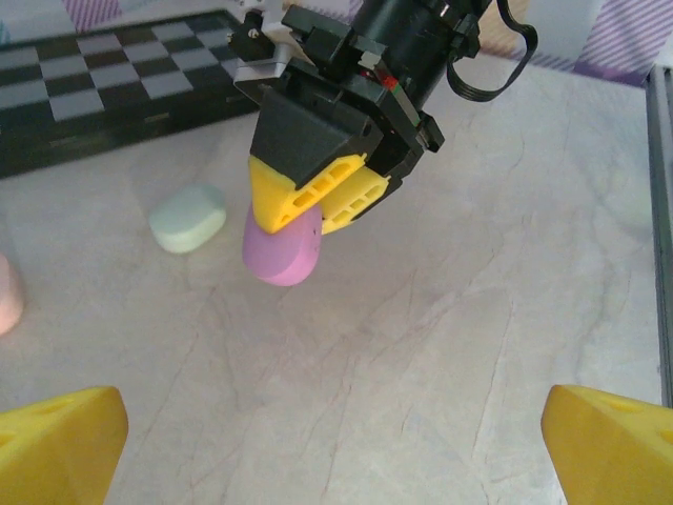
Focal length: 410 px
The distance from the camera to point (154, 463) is 21.0 centimeters.
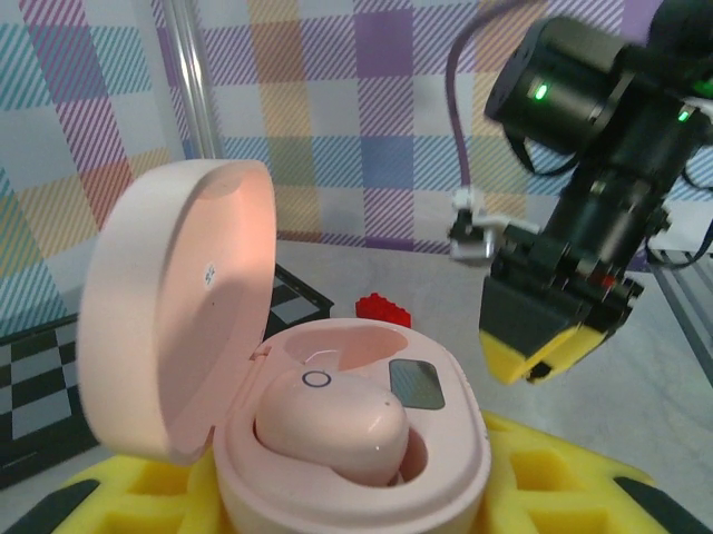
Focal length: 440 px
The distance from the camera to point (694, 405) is 37.0 centimeters.
